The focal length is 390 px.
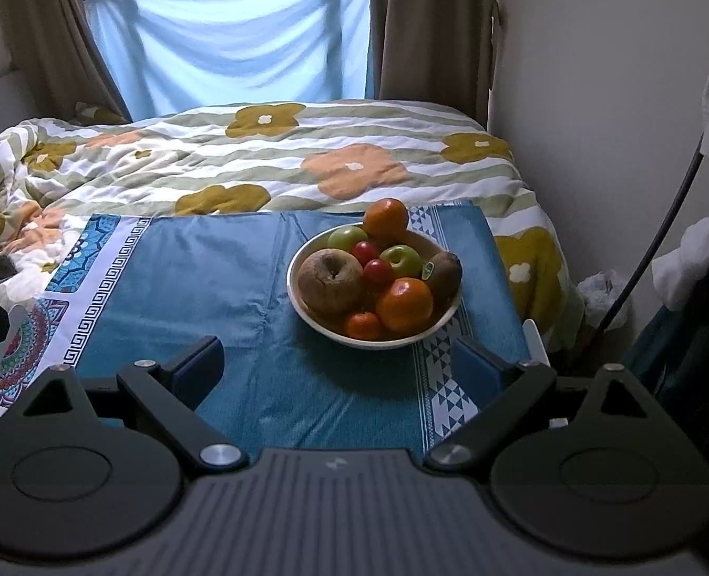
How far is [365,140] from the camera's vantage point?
1.17 meters

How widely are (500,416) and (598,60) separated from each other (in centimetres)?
109.1

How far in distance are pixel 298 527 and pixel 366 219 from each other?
45.7 centimetres

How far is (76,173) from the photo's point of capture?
104.5 cm

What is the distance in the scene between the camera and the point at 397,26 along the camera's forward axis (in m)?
1.29

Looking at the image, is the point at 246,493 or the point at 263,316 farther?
the point at 263,316

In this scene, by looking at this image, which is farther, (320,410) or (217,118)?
(217,118)

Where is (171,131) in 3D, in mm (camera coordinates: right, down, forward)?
(-672, -564, 1240)

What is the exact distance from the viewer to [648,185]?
2.244ft

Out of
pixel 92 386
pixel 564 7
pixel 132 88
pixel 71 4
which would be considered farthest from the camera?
pixel 132 88

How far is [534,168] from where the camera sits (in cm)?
121.5

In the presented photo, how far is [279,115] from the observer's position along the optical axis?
1.29 meters

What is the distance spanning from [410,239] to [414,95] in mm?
1279

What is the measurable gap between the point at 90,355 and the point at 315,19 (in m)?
1.61

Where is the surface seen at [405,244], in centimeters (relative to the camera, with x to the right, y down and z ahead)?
(6.7, -5.7, 50.6)

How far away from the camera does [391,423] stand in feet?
1.17

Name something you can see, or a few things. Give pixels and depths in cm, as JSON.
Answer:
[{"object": "orange", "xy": [404, 307], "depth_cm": 39.9}, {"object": "round cream bowl", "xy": [450, 312], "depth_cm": 40.9}, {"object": "brown kiwi", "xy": [446, 270], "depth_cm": 41.9}, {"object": "large brownish apple", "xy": [332, 280], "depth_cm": 40.2}]

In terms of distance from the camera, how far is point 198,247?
1.751 feet
